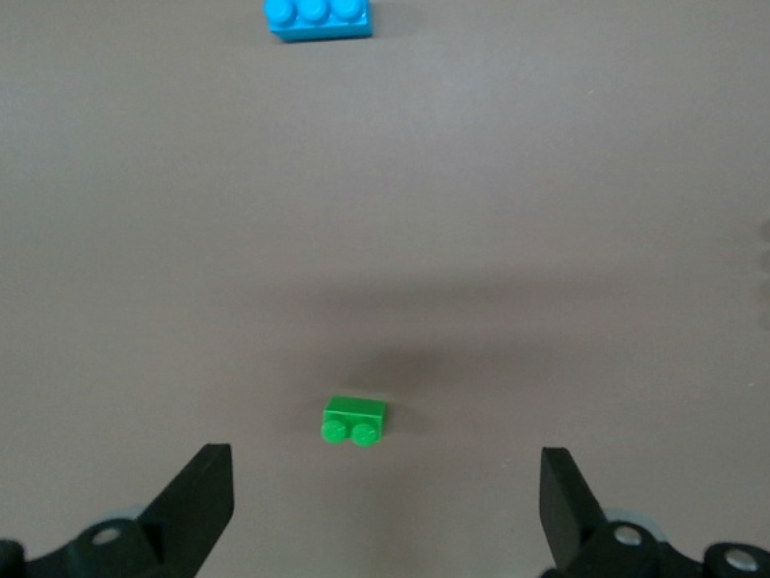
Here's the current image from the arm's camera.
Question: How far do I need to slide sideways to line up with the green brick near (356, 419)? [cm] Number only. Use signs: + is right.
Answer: -6.0

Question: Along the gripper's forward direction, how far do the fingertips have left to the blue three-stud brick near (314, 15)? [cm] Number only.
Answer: 34.3

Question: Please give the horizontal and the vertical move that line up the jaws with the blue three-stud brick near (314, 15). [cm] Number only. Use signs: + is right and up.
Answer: -9.0, +26.1

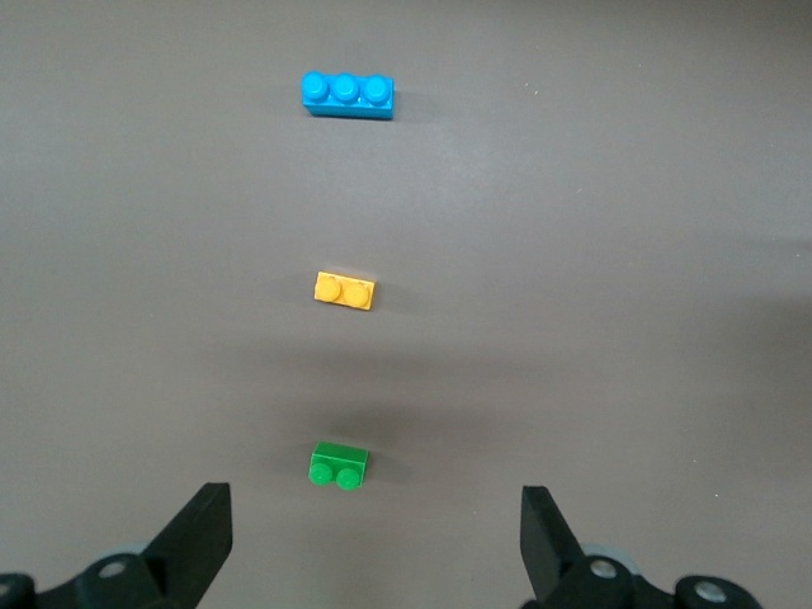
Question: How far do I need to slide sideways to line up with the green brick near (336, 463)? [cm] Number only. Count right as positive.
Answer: -7.5

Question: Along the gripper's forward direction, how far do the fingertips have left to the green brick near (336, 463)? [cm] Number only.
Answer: 39.0

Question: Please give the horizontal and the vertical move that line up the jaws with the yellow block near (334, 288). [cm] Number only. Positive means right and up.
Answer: -7.2, +5.3

